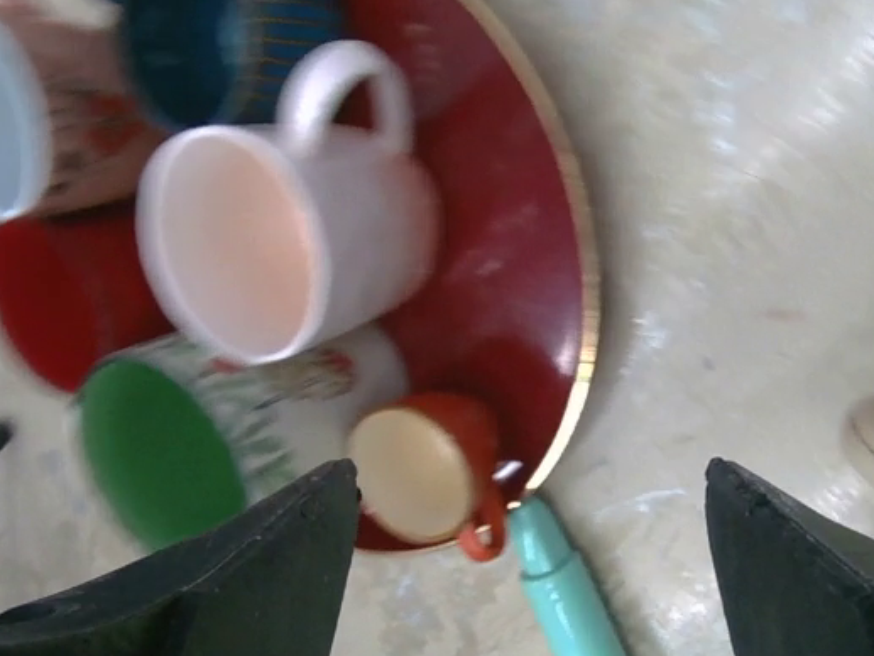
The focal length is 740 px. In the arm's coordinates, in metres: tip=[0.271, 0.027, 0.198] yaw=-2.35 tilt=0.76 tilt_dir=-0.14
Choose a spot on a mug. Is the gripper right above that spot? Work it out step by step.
Mug: at (328, 230)
Going straight down, the gripper lands at: (741, 367)
Error right in the picture ≈ -0.119 m
Error up in the picture ≈ 0.055 m
Picture right, in the arm's axes = (cos(yaw), sin(yaw)) = (cos(-2.35), sin(-2.35)) = (-0.703, -0.711)
Picture up, in the arm's axes = (-sin(yaw), cos(yaw)) = (0.711, -0.703)
Move = error right × picture right + error up × picture up = -0.119 × (-0.703, -0.711) + 0.055 × (0.711, -0.703) = (0.123, 0.046) m
Goal = tip + move = (0.271, 0.027) + (0.123, 0.046) = (0.394, 0.073) m
Distance to move = √(0.123² + 0.046²) = 0.131 m
Lined up (within 0.02 m)? 0.131 ≥ 0.02, so no
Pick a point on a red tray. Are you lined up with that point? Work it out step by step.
Red tray: at (492, 332)
Going straight down, the gripper lands at: (741, 367)
Error right in the picture ≈ -0.111 m
Error up in the picture ≈ 0.008 m
Picture right, in the arm's axes = (cos(yaw), sin(yaw)) = (cos(-2.35), sin(-2.35)) = (-0.703, -0.711)
Picture up, in the arm's axes = (-sin(yaw), cos(yaw)) = (0.711, -0.703)
Move = error right × picture right + error up × picture up = -0.111 × (-0.703, -0.711) + 0.008 × (0.711, -0.703) = (0.084, 0.073) m
Goal = tip + move = (0.271, 0.027) + (0.084, 0.073) = (0.355, 0.100) m
Distance to move = √(0.084² + 0.073²) = 0.111 m
Lined up (within 0.02 m)? 0.111 ≥ 0.02, so no
